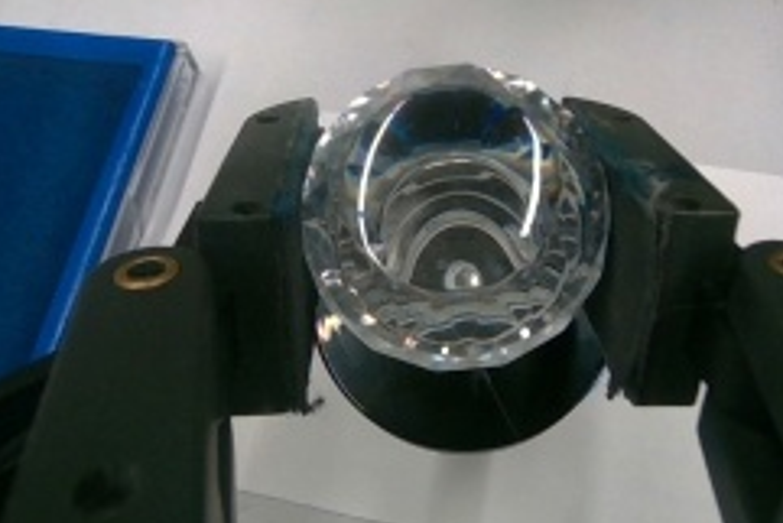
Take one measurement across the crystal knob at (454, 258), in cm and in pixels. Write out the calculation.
Real size ≈ 4.3 cm
Edges: (454, 66), (454, 368)
Size in pixels = 368 - 66 = 302 px
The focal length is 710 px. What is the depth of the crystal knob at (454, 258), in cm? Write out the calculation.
Depth = focal length × real size / size in pixels = 710 × 4.3 / 302 = 10.1 cm
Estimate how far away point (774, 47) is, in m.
0.202
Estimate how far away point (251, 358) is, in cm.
8.6
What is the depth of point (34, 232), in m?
0.182
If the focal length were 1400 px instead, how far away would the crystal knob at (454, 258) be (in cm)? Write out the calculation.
Depth = focal length × real size / size in pixels = 1400 × 4.3 / 302 = 19.9 cm
